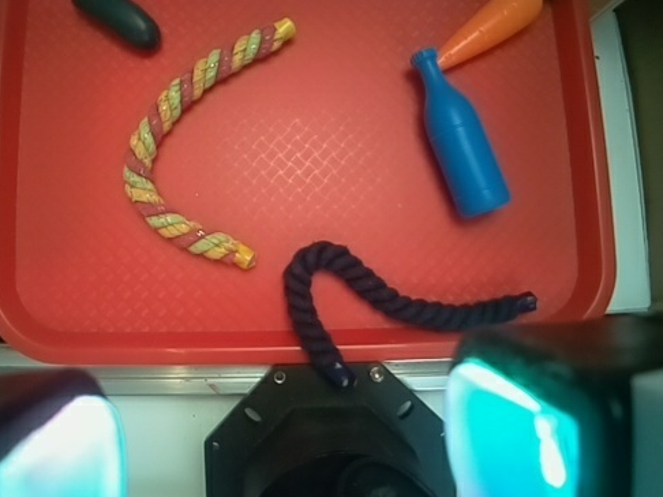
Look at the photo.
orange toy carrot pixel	(x=497, y=23)
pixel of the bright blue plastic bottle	(x=465, y=148)
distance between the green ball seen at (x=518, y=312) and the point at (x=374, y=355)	no green ball visible
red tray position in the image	(x=26, y=284)
